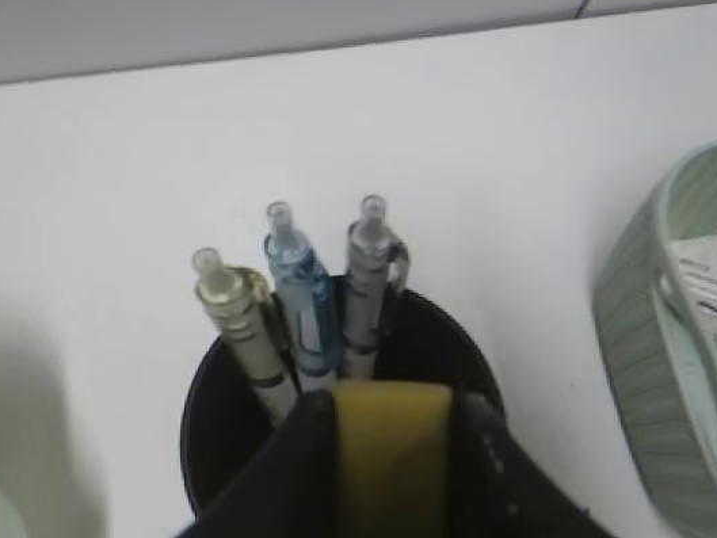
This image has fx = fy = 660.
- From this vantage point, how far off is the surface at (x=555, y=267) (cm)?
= 29.8
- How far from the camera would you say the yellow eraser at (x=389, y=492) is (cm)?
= 10.7
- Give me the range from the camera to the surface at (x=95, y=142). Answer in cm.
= 30.6
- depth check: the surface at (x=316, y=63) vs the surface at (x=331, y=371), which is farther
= surface at (x=316, y=63)
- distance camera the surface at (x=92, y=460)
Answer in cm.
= 26.3
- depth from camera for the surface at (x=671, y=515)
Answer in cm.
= 24.3
